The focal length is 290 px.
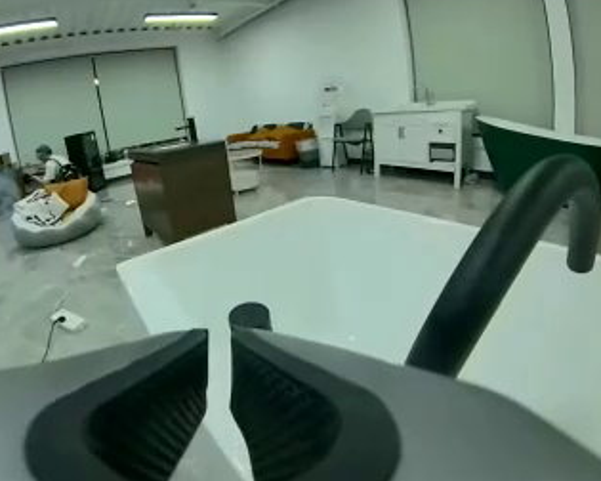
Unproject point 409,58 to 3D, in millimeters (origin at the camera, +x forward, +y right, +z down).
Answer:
(3176, 1457, -2135)

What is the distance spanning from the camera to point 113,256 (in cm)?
190.2

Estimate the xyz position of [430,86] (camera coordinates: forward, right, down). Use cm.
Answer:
(320.6, 165.4, -174.8)

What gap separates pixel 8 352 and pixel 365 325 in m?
1.617

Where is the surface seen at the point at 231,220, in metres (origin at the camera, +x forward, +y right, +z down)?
(1.909, -0.455, -0.128)

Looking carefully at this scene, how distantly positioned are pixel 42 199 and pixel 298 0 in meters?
4.682

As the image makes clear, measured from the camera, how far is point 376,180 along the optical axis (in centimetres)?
337.4

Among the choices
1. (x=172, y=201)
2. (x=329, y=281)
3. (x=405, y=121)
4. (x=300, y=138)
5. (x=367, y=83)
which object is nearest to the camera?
(x=329, y=281)

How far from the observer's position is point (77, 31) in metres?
3.039

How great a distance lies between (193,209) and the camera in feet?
5.529

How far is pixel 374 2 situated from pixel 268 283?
400.9cm

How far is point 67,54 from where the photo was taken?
325.7 cm

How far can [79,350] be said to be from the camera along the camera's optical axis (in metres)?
1.056

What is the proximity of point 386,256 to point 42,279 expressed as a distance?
7.139ft

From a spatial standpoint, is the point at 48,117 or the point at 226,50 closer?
the point at 48,117

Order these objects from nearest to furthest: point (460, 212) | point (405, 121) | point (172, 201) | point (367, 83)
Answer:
point (172, 201) → point (460, 212) → point (405, 121) → point (367, 83)

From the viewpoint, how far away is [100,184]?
4.047 m

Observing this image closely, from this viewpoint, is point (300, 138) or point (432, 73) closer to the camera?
point (432, 73)

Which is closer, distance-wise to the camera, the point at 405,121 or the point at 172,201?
the point at 172,201

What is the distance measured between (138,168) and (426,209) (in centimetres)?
239.5

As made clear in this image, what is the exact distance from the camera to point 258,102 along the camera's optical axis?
5279 mm

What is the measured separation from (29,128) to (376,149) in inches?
220.31

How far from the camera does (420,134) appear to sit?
296.8cm
